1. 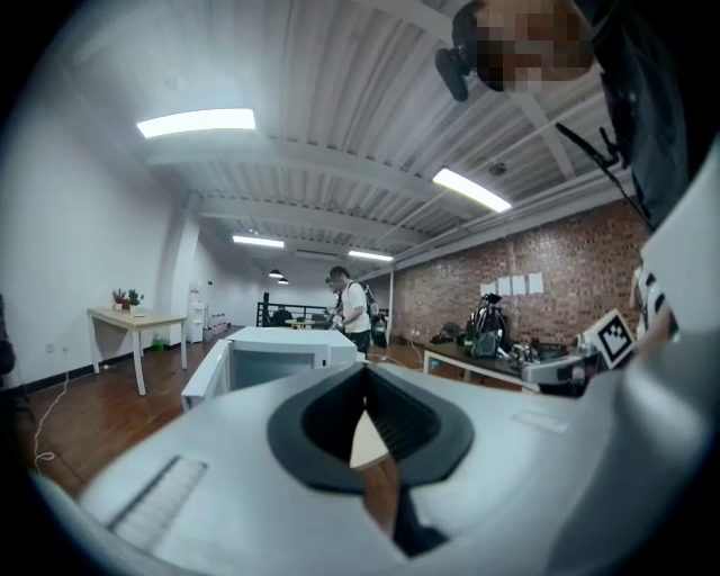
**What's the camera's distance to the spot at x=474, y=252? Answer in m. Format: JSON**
{"estimate_m": 2.90}

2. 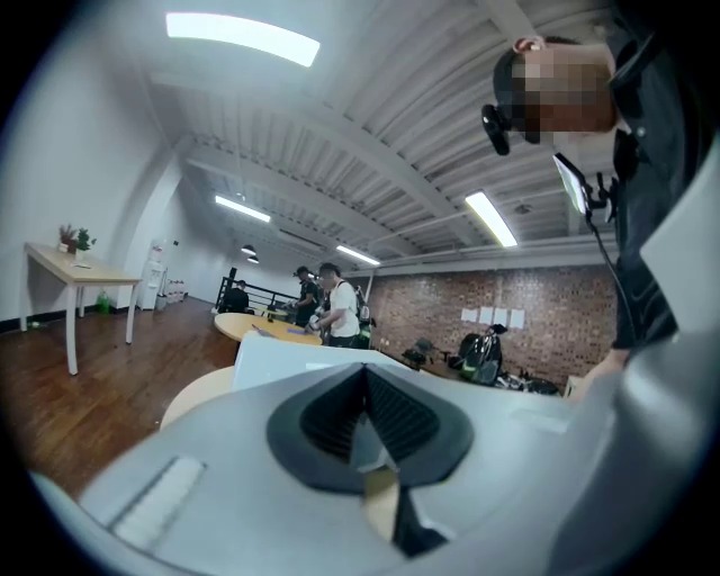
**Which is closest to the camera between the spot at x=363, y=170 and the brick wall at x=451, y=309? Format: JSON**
{"estimate": "spot at x=363, y=170"}

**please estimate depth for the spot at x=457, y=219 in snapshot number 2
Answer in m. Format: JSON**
{"estimate_m": 2.29}

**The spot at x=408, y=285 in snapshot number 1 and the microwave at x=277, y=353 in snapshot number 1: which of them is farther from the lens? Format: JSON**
{"estimate": "spot at x=408, y=285 in snapshot number 1"}

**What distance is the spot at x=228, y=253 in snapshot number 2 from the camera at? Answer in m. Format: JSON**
{"estimate_m": 4.10}

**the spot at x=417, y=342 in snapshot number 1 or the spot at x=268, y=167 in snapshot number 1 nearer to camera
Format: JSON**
{"estimate": "spot at x=268, y=167 in snapshot number 1"}

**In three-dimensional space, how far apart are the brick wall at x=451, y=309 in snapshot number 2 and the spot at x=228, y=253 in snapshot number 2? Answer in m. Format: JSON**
{"estimate_m": 5.79}

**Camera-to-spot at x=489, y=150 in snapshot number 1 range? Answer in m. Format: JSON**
{"estimate_m": 1.39}

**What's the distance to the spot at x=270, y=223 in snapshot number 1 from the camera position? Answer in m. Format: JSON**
{"estimate_m": 3.68}

